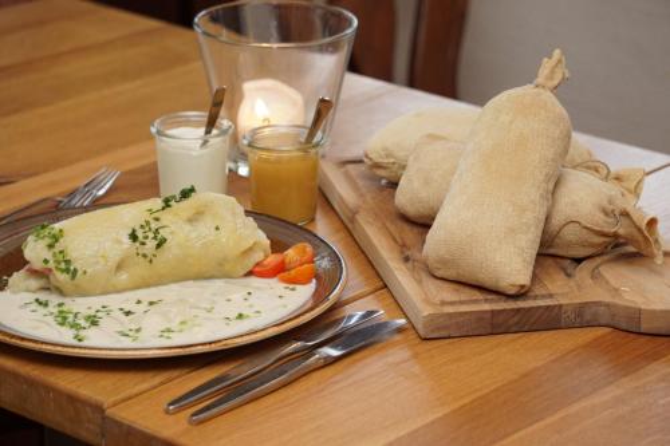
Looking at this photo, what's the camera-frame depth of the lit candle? 165 centimetres
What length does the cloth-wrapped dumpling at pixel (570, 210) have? 20 centimetres
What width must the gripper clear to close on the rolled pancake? 6 centimetres
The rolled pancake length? 19 centimetres
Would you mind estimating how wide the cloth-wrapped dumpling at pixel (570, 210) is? 7 centimetres
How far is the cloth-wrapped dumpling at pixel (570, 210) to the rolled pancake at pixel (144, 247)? 33 centimetres
